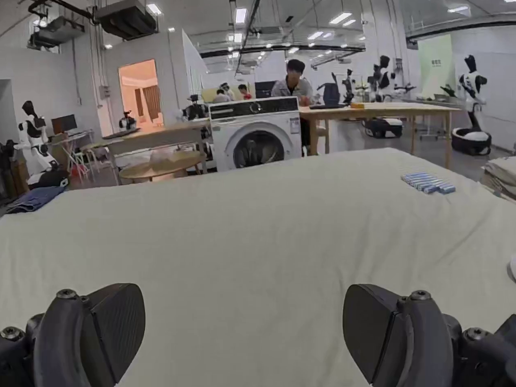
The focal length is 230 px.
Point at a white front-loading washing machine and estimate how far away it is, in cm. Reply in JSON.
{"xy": [252, 131], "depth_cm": 146.8}
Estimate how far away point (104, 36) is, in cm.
491.7
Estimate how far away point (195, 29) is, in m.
7.22
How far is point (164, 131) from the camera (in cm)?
146.9
